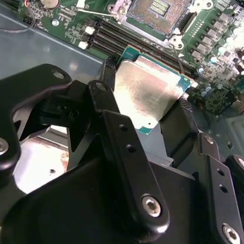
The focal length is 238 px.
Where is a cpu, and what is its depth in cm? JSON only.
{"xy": [142, 83], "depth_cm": 14.6}
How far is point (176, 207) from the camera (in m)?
0.078
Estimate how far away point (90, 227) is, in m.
0.060
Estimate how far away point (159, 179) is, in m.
0.085
